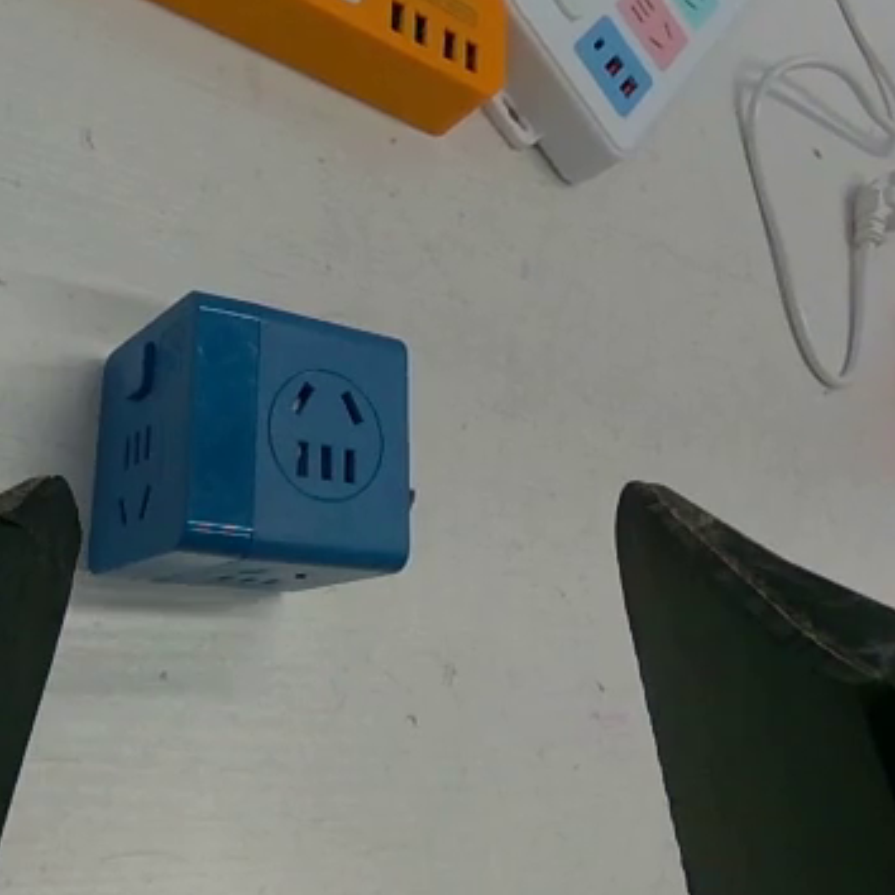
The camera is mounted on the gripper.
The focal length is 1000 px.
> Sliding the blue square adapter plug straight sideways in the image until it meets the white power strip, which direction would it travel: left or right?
Right.
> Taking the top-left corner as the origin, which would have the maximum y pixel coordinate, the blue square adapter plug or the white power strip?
The blue square adapter plug.
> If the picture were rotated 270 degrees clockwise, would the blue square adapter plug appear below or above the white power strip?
Below.
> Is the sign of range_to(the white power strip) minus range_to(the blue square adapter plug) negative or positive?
Positive.
